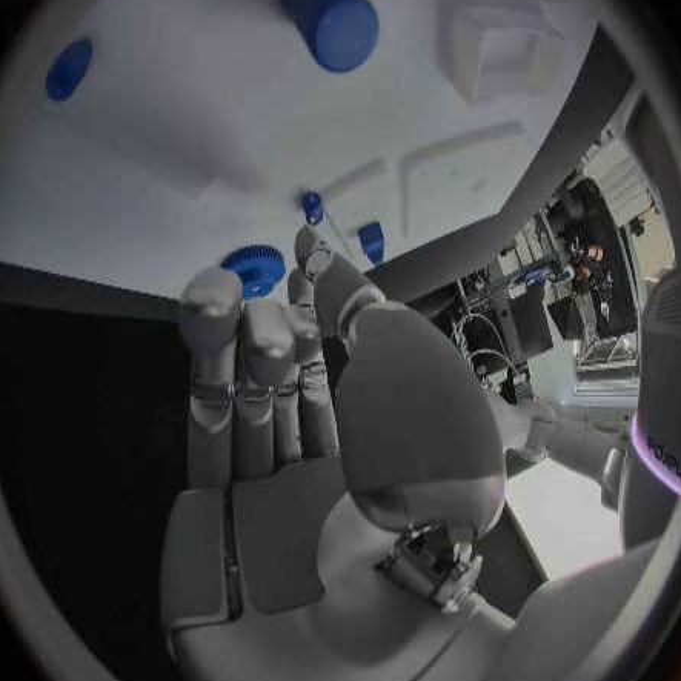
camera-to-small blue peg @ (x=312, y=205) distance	12.5 cm
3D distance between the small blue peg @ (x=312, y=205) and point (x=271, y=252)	5.6 cm
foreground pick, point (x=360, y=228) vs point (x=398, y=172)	Point (x=398, y=172)
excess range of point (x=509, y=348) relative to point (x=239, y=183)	84.4 cm
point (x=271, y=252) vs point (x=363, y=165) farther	Point (x=271, y=252)
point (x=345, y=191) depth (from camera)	13.0 cm
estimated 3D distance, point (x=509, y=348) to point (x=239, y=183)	132.3 cm
